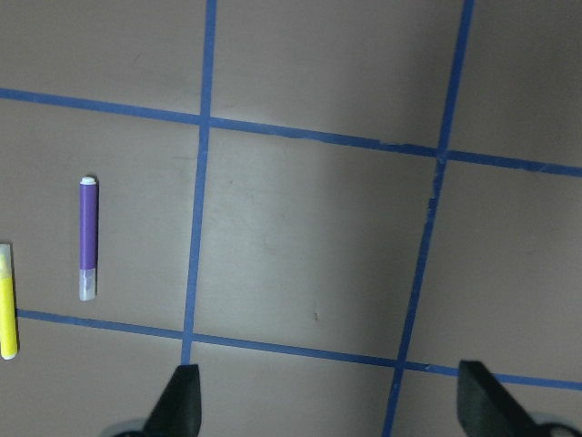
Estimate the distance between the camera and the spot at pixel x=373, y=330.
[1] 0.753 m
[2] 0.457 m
[2]
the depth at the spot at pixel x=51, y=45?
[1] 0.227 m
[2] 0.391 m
[2]
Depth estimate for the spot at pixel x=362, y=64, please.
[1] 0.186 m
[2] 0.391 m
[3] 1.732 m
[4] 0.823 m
[2]
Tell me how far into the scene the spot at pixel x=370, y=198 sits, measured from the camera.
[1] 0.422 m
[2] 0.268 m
[1]
